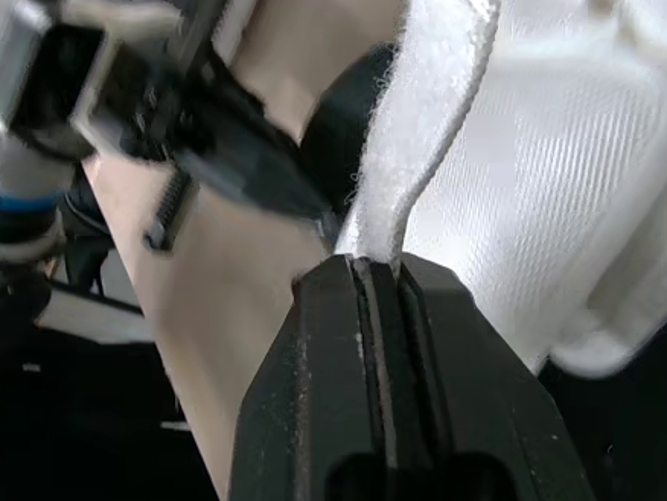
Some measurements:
Q: the depth at the spot at pixel 629,131 (centimetres)?
A: 12.9 centimeters
Q: Give me the range from the camera to the white strap located at 440,105. (Unit: centimetres)
A: 7.3 centimeters
Q: From the camera, how far is the spot at pixel 369,393 (centimetres)?
A: 6.2 centimeters
